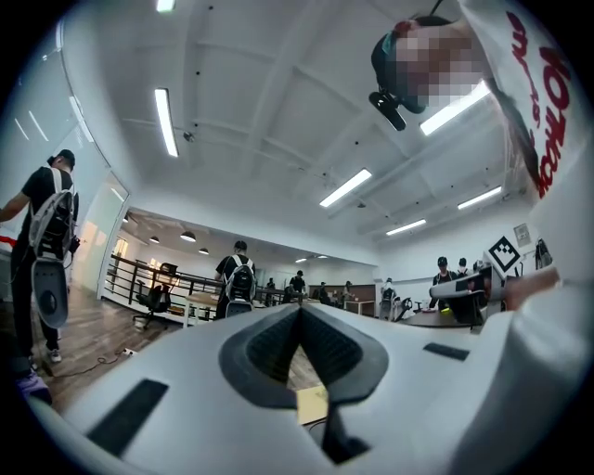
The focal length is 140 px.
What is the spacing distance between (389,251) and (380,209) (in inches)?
84.89

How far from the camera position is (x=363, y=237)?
493.8 cm

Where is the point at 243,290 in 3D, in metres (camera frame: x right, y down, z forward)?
(-0.621, 0.629, 1.519)

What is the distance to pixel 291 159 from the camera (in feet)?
9.201

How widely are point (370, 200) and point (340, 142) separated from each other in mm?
1826

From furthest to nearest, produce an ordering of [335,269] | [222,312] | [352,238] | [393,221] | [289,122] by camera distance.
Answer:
[335,269], [352,238], [393,221], [289,122], [222,312]

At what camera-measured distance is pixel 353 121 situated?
1845 mm

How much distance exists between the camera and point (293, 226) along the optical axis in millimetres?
3711

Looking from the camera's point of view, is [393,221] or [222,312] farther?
[393,221]

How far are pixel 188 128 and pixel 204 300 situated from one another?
315.4 cm

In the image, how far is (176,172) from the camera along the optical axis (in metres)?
2.613

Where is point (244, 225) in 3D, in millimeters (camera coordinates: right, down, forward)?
(-1206, -259, 3114)

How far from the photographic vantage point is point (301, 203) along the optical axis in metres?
4.040

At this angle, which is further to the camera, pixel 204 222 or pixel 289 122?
pixel 204 222

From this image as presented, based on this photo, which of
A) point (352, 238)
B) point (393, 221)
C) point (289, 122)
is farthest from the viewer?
point (352, 238)

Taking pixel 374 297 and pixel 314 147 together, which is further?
pixel 374 297

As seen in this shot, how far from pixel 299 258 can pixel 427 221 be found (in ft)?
15.936

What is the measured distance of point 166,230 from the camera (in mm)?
4565

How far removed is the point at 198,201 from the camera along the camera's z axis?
9.004 ft

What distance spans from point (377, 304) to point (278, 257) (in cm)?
425.6

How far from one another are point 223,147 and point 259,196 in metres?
1.456

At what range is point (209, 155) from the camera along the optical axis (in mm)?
2660

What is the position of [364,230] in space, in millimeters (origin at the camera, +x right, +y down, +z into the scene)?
(2395, -234, 4689)
